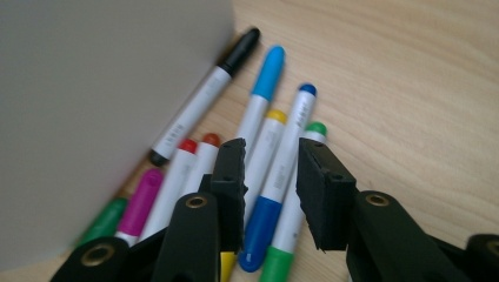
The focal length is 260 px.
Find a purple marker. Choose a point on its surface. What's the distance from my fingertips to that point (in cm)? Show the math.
Where the fingertips would meet: at (269, 155), depth ≈ 11.2 cm
Purple marker: at (132, 222), depth ≈ 17.2 cm
Ahead = object depth - fingertip depth = 17.2 - 11.2 = 6.0 cm
Right of the fingertips ≈ -8.8 cm
Down from the fingertips ≈ 4.9 cm
Total distance = sqrt(ahead^2 + right^2 + down^2) = sqrt(6.0^2 + (-8.8)^2 + 4.9^2) = 11.7 cm
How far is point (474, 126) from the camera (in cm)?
17.7
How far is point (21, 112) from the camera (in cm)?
9.9
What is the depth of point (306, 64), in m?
0.21
